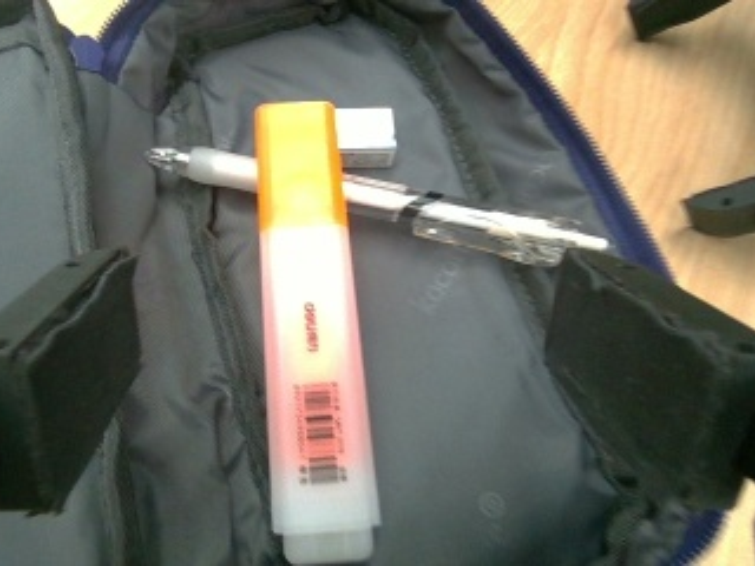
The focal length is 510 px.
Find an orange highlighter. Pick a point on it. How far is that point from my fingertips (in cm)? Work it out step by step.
Where the fingertips would meet: pixel (357, 292), depth ≈ 11.2 cm
Orange highlighter: pixel (324, 484), depth ≈ 11.7 cm
Forward = object depth - fingertip depth = 11.7 - 11.2 = 0.5 cm
Right of the fingertips ≈ -0.7 cm
Down from the fingertips ≈ 4.4 cm
Total distance = √(forward² + right² + down²) = √(0.5² + (-0.7)² + 4.4²) = 4.5 cm
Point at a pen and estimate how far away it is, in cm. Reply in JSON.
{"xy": [524, 239], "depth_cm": 15.5}
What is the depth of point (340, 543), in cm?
11.6
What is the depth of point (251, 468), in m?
0.14
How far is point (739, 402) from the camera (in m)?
0.07
